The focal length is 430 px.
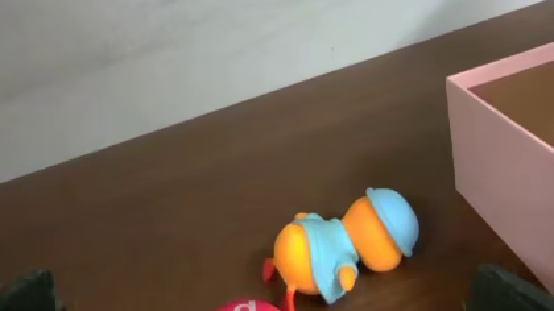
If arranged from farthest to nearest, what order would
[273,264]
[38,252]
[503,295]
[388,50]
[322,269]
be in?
1. [388,50]
2. [38,252]
3. [273,264]
4. [322,269]
5. [503,295]

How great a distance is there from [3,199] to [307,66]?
0.465 metres

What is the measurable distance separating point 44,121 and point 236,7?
31.9 cm

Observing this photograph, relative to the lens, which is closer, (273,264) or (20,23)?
(273,264)

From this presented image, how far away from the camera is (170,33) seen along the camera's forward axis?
1.855ft

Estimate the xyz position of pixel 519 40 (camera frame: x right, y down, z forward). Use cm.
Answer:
(30.1, -14.4, 53.0)

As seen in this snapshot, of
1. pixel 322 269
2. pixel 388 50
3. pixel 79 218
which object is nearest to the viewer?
pixel 322 269

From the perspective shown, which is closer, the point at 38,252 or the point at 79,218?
the point at 38,252

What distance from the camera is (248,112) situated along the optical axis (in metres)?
0.585

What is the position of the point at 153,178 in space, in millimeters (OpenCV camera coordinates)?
(-147, 27, 510)

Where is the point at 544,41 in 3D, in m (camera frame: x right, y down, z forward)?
(0.319, -0.137, 0.509)

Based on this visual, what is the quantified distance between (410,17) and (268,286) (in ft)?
1.458

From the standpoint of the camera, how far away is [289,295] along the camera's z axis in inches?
11.41

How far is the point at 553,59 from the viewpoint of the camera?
0.295m

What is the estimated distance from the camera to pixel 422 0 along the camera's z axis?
586 millimetres

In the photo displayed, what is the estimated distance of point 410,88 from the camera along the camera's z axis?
1.668ft

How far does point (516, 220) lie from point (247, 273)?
192 mm

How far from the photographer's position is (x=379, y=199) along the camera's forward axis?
296mm

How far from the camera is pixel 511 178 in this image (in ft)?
0.824

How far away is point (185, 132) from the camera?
0.591 m

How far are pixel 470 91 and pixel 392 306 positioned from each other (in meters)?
0.147

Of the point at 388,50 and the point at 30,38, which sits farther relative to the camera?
the point at 388,50

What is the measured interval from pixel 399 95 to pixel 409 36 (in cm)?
15.5
